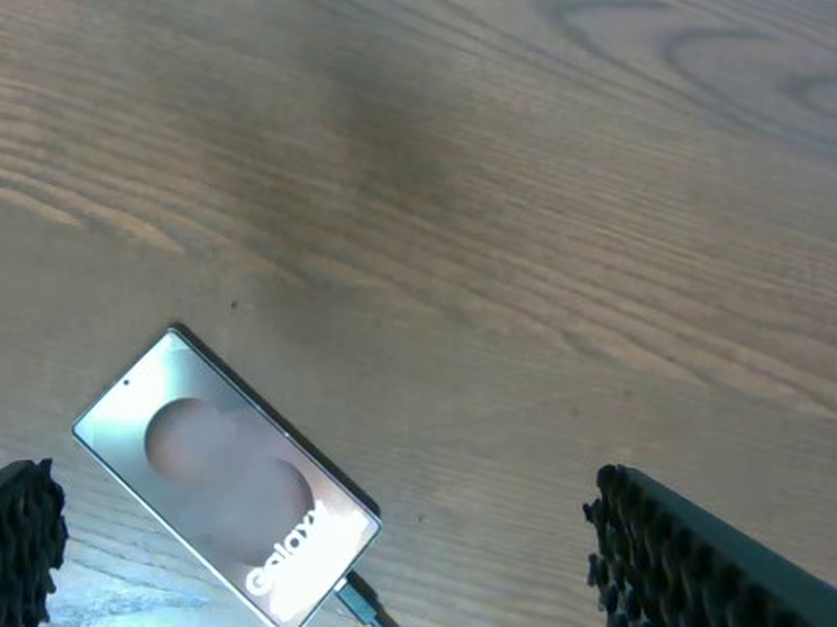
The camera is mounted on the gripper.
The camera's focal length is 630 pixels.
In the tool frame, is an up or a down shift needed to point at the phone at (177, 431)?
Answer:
Move the gripper down.
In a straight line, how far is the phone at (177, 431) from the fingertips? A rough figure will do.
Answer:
Around 0.27 m to the phone.
